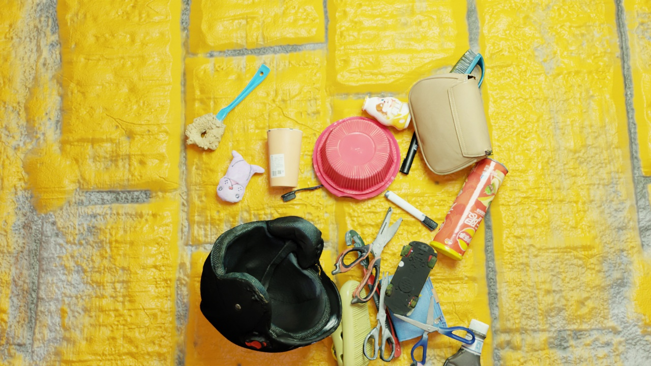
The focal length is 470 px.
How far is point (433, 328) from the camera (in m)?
0.903
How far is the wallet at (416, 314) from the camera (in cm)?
95.7
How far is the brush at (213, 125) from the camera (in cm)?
105.7
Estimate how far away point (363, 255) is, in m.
0.933
